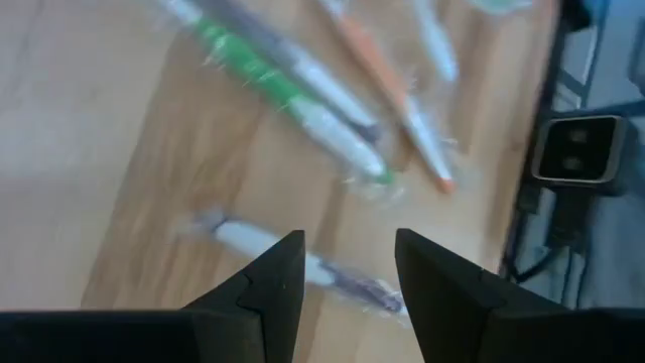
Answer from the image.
Need the vertical delta between the gripper's pointing axis and the toothbrush at (x=326, y=129) in gripper coordinates. (in inches) Digits only. Count up as positive. Answer: 1.0
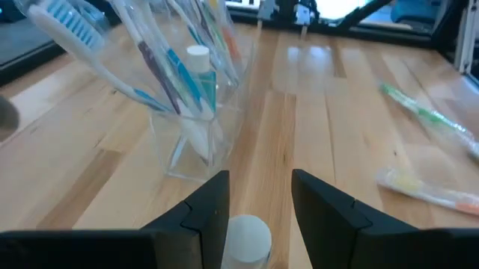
Need the vertical delta between the gripper's pointing axis and the white cap at (x=198, y=51) in gripper coordinates. (in inches) Digits only. Positive means up. Answer: 2.1
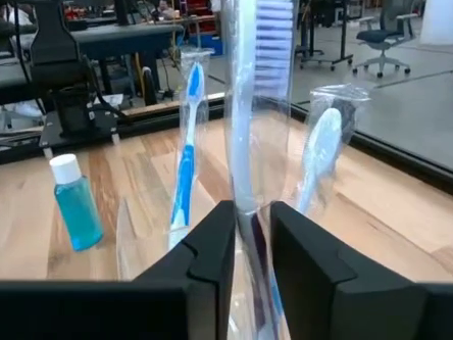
Need the vertical delta between the gripper's pointing axis and the toothbrush at (x=181, y=219) in gripper coordinates. (in inches) Digits only. Positive means up. Answer: -2.7
